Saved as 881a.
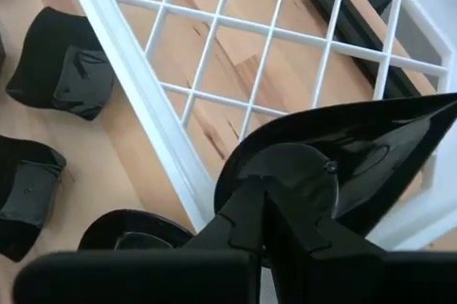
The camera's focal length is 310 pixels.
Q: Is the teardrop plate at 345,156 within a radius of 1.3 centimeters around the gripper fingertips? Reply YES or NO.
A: NO
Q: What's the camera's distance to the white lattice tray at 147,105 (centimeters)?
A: 12.1
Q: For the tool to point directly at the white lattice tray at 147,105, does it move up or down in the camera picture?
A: up
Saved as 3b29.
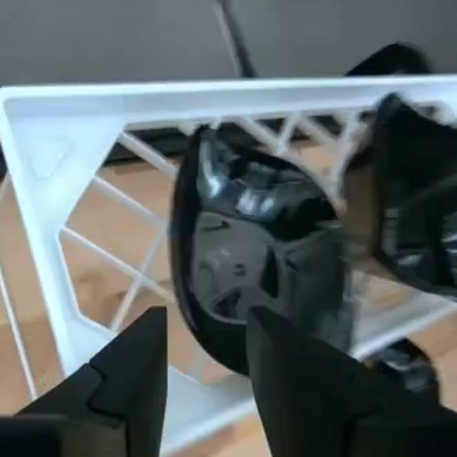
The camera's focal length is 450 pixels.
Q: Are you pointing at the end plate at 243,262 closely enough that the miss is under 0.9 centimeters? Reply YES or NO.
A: NO
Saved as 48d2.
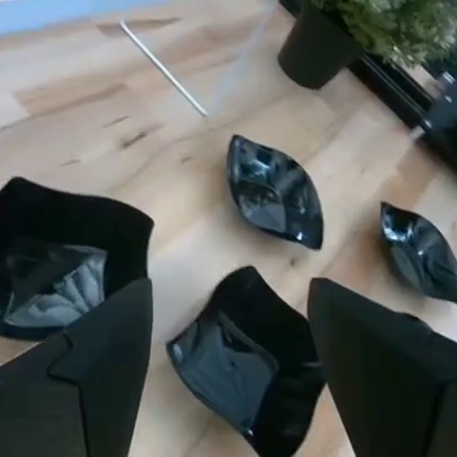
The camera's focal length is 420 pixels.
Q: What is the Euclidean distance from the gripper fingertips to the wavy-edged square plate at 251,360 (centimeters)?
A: 16.7
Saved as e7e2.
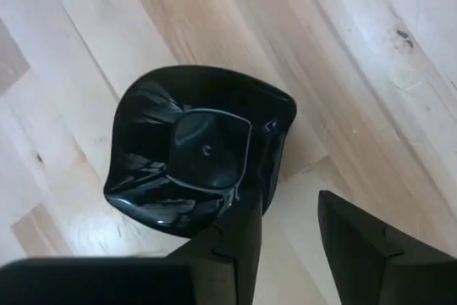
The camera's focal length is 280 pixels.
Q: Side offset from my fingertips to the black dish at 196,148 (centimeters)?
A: 4.0 to the left
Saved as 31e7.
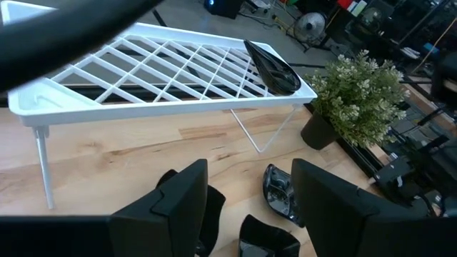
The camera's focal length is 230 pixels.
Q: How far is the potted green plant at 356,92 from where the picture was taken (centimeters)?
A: 43.2
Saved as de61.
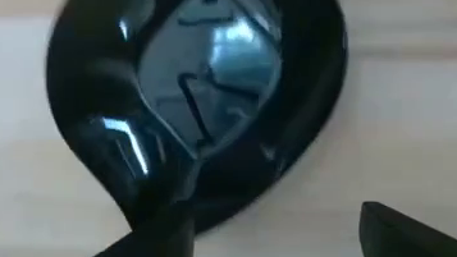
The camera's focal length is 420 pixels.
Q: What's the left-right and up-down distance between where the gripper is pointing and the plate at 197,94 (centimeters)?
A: 2.3 to the left, then 2.8 up
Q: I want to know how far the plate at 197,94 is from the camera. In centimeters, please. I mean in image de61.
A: 12.2
